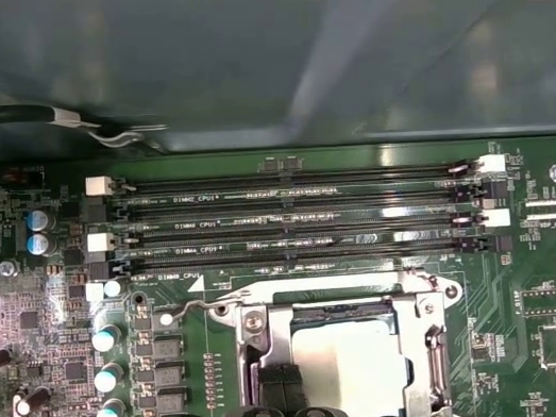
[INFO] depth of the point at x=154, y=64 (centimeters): 10
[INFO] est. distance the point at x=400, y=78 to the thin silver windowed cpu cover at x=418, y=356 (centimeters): 11
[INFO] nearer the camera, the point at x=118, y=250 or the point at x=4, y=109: point at x=4, y=109
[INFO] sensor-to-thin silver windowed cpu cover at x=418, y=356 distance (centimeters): 17
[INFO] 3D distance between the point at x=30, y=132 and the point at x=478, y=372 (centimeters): 19
